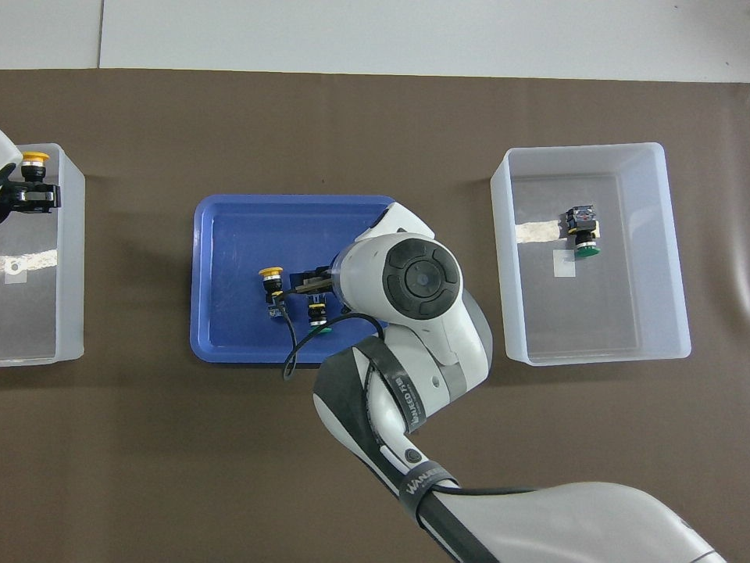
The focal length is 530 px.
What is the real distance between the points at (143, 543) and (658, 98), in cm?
112.4
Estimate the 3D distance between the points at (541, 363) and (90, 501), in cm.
73.9
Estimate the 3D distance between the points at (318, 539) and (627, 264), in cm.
66.9
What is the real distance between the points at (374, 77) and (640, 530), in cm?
78.7
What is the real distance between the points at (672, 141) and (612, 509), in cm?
78.4
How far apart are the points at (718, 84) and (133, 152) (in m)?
1.014
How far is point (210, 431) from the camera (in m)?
0.849
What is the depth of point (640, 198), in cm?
87.8
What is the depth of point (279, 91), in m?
0.926
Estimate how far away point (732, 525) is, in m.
0.834
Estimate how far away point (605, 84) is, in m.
0.930
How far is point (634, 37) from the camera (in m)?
0.950
